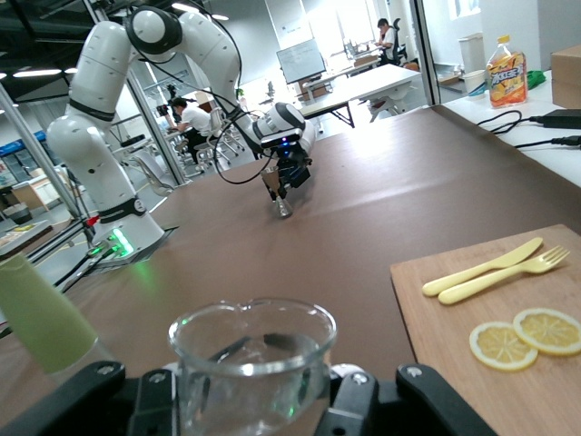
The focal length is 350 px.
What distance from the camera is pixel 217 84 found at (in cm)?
92.6

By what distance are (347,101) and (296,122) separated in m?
1.667

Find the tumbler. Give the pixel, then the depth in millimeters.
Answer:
[252, 356], 130 millimeters

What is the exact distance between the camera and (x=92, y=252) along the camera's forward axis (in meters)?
0.944

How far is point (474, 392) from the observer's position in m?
0.312

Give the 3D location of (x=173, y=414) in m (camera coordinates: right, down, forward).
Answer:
(-0.032, 0.053, 0.095)

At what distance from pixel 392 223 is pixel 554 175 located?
0.296 metres

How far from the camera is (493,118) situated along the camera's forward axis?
985 millimetres

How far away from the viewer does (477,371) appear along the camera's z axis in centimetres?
32.9

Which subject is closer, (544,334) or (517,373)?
(517,373)

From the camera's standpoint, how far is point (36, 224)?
1753 mm

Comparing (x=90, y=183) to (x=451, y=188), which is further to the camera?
(x=90, y=183)

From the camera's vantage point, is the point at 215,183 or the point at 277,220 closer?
the point at 277,220

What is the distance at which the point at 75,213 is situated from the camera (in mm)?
1798

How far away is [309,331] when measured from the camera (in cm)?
13.8

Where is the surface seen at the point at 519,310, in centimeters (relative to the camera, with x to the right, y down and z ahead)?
(24.4, 9.7, 37.4)

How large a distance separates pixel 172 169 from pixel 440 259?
1394 millimetres

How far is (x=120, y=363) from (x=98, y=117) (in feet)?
3.105
